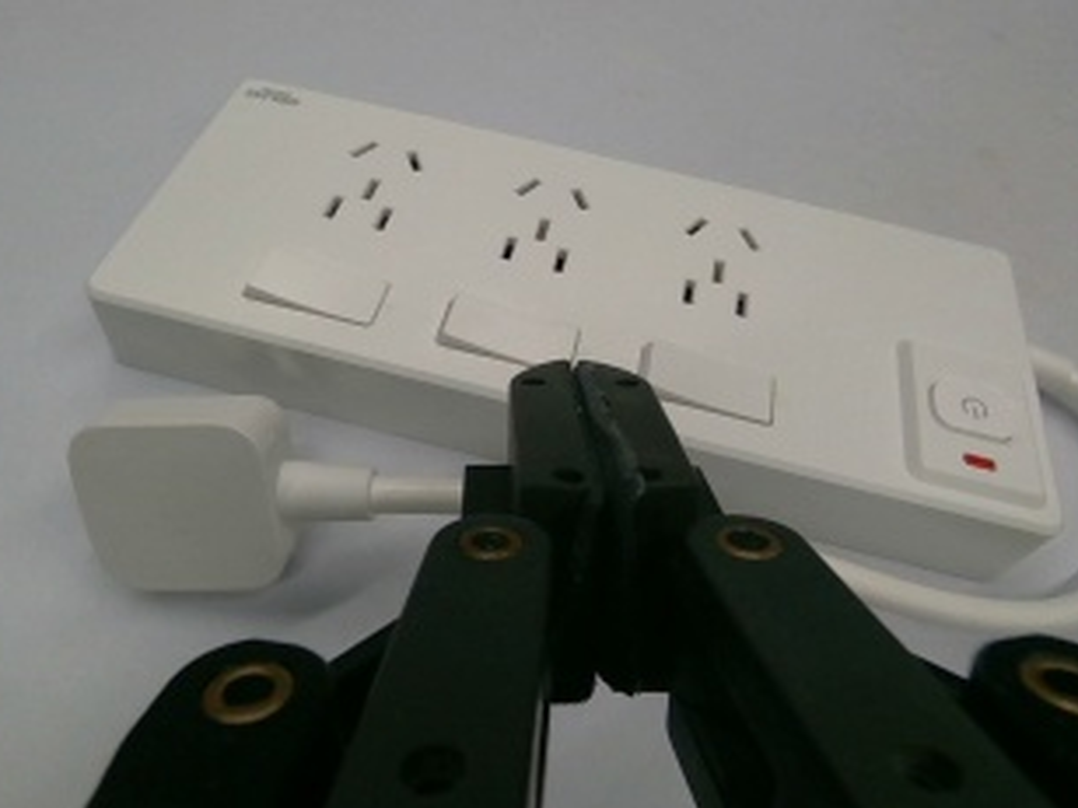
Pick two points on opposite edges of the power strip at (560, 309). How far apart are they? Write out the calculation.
Actual size ≈ 20.7 cm
Endpoints: (147, 206), (1040, 429)
Size in the image = √((1040 - 147)² + (429 - 206)²) = 920 px
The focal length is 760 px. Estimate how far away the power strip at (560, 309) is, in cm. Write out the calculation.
Distance from the camera = focal length × actual size / size in the image = 760 × 20.7 / 920 = 17.1 cm
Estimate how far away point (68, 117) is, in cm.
22.7
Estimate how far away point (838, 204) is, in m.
0.24
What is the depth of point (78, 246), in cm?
19.9
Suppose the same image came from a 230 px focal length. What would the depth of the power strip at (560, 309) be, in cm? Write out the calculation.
Distance from the camera = focal length × actual size / size in the image = 230 × 20.7 / 920 = 5.2 cm
